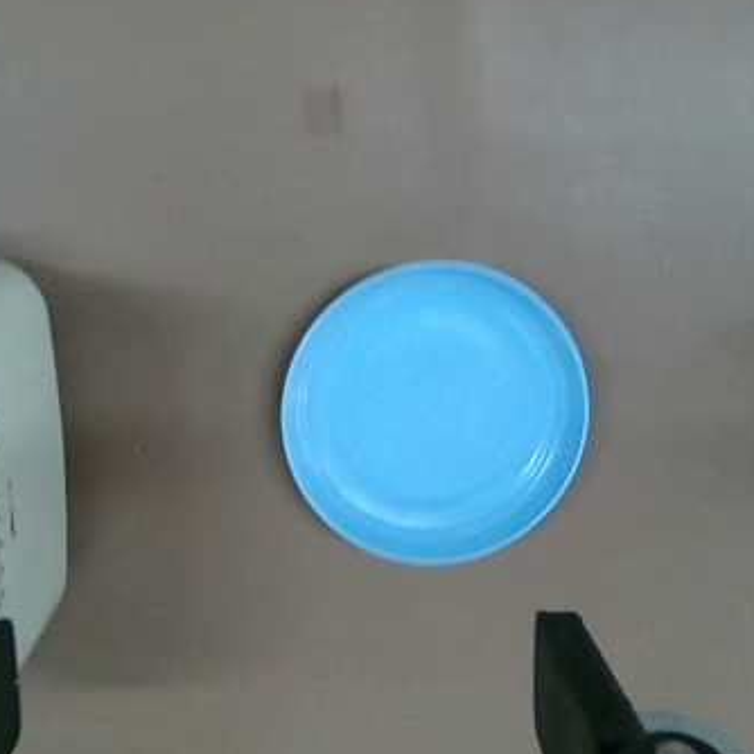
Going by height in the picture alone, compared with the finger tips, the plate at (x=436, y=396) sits higher.
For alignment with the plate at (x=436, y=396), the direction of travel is right.
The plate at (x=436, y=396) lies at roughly 57.3 cm from the camera.
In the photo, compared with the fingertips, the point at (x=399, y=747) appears lower.
